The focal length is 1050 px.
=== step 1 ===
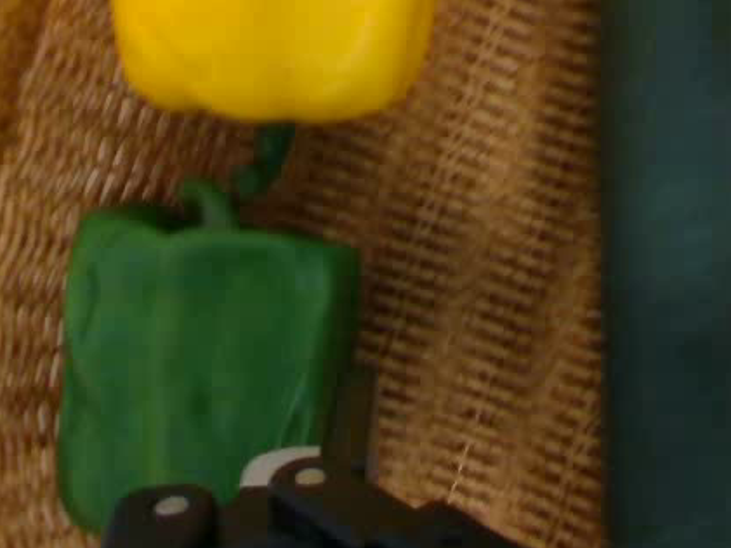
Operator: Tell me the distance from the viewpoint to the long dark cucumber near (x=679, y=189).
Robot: 242 millimeters
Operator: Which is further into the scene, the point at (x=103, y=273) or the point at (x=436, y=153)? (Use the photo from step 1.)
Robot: the point at (x=436, y=153)
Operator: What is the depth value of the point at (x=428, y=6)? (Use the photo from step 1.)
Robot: 250 millimeters
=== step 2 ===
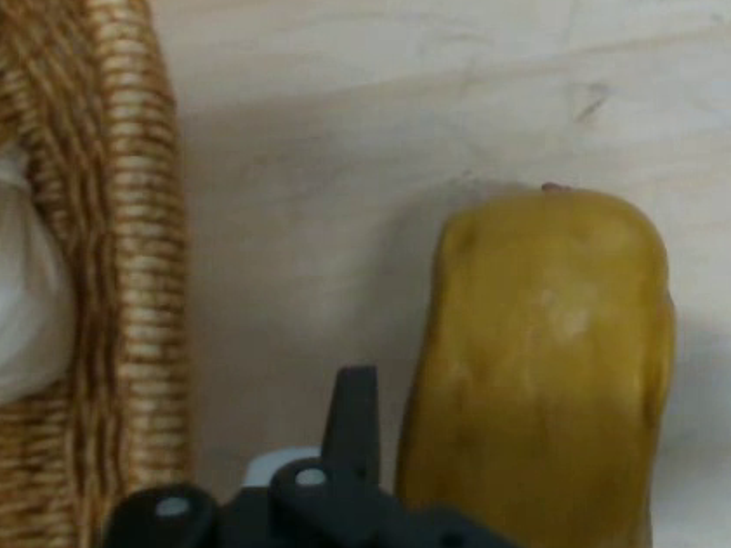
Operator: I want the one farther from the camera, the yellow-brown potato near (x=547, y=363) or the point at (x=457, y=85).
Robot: the point at (x=457, y=85)
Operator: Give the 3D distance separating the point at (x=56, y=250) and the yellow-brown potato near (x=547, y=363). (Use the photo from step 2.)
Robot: 108 millimeters
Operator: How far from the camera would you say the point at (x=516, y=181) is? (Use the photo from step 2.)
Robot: 246 millimeters
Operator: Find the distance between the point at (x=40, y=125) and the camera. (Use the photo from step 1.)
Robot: 266 millimeters
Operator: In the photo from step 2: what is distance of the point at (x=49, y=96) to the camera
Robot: 253 millimeters
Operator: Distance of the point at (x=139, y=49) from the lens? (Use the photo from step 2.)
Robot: 182 millimeters
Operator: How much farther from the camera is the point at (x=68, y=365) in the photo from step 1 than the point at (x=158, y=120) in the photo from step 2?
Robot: 74 millimeters
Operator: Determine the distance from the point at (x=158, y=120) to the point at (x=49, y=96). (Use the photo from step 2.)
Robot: 82 millimeters
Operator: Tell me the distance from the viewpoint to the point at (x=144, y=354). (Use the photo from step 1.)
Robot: 241 millimeters
